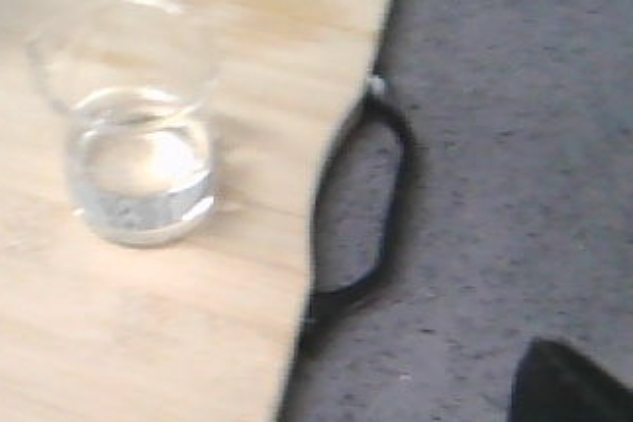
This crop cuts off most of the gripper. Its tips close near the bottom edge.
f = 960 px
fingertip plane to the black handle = 14.6 centimetres
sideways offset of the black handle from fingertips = Right: 2.9 centimetres
